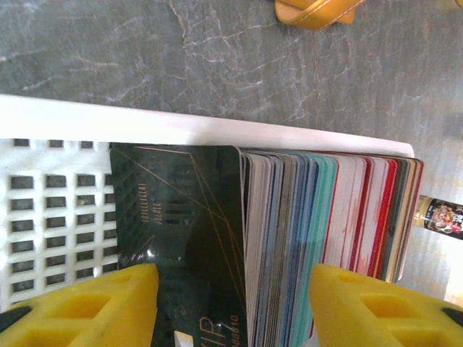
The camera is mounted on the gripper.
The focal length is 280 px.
what's the in-plane offset to the long white slotted tray at (58,210) from the tool tip's line
Use millimeters. Answer in a sentence. The move is 63mm left and 17mm up.
What side-to-side motion aligns the claw with the dark card at (181,217), in millimeters? Answer in a sentence. It's 17mm left.
how much the gripper must go left-right, up-down and front-back for touching the credit cards at (318,217), in millimeters? Tell me briefly. Should be 33mm right, 6mm up and 25mm forward.
how far ahead of the gripper tips is the long white slotted tray at (58,210) along its axis
Use millimeters. Tell me briefly. About 15mm along the axis.
